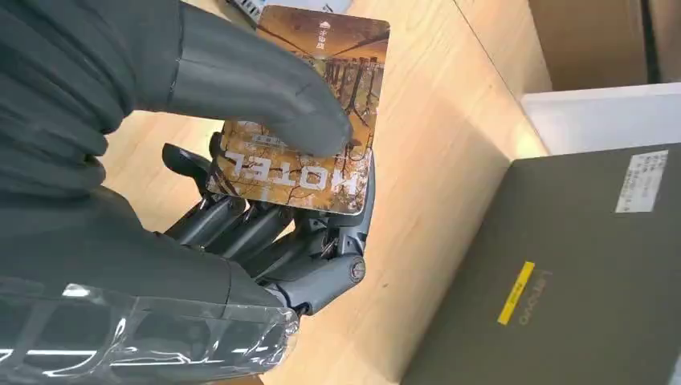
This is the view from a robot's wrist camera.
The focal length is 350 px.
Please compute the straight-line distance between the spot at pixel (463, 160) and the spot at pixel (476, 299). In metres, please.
Just about 0.184 m.
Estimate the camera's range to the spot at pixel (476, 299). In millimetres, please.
I'd estimate 441 mm.
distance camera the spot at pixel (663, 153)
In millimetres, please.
It's roughly 345 mm from the lens.
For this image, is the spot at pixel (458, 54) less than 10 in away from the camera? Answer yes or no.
No.
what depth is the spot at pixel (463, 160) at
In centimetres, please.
47.6 cm, roughly.
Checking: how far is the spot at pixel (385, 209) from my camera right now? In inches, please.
About 15.7 in.
